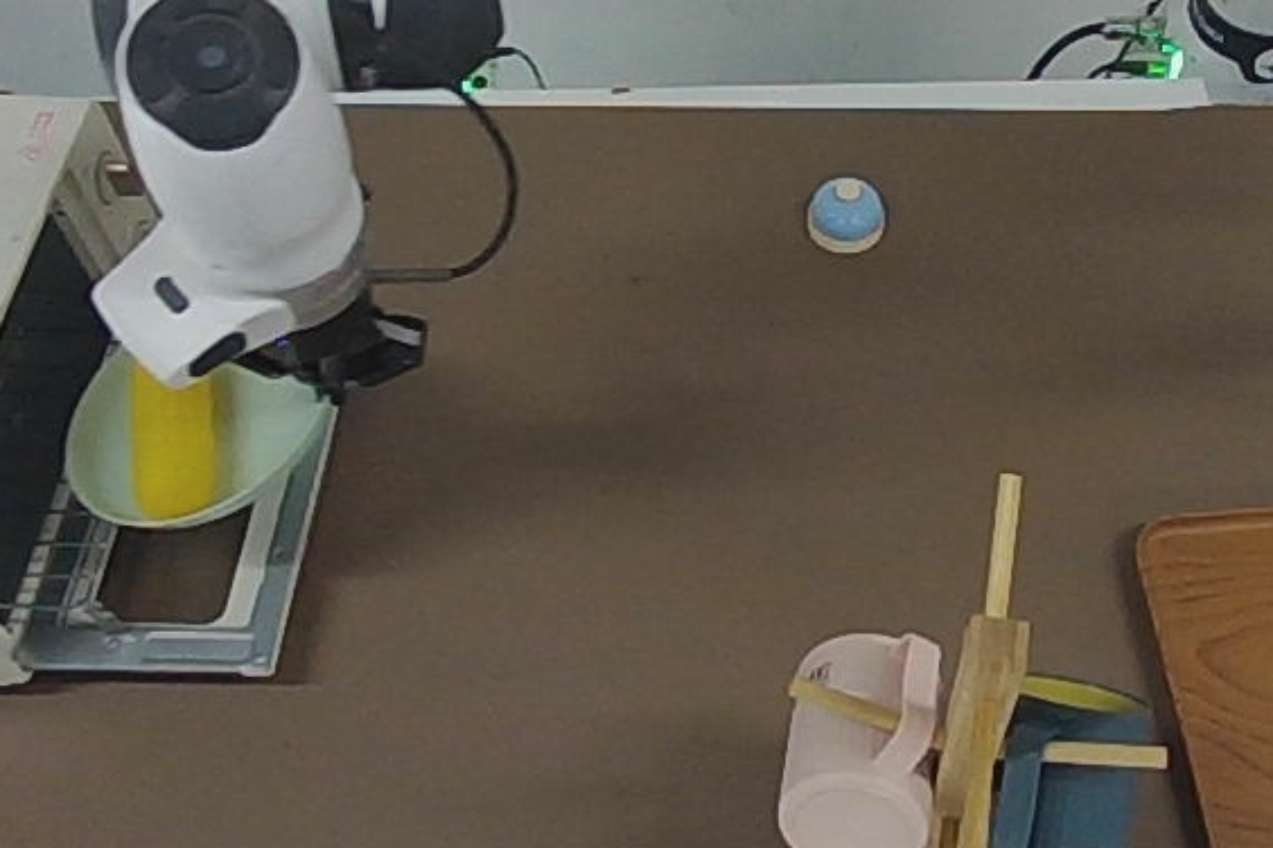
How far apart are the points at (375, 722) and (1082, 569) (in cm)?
49.1
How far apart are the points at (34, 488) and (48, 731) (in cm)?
17.5
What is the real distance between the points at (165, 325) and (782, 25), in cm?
140.5
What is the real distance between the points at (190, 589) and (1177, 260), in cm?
79.3
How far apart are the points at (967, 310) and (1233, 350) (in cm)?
21.1
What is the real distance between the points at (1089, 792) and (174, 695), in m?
0.601
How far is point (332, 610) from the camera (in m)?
0.953
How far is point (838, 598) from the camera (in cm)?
96.6
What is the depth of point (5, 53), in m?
1.938
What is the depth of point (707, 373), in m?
1.073
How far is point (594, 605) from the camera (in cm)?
96.1
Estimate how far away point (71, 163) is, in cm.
92.7
